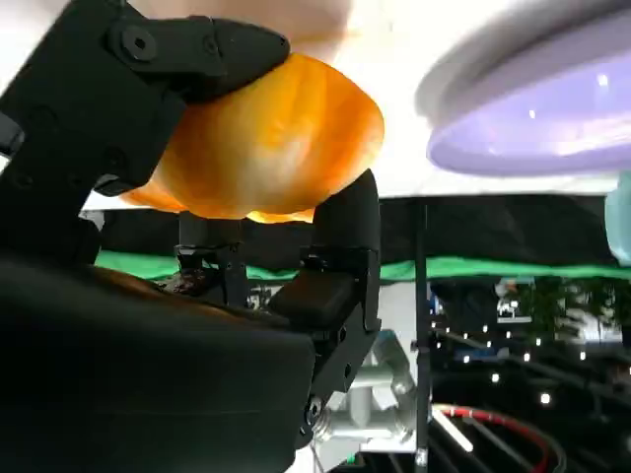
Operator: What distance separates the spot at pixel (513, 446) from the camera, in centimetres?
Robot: 461.9cm
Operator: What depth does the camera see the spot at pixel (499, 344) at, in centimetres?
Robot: 531.6cm
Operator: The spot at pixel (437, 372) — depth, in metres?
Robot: 5.802m
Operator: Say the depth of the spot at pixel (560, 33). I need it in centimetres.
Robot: 14.5cm
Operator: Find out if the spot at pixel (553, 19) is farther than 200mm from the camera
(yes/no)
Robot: No
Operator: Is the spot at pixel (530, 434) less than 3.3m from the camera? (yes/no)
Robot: No
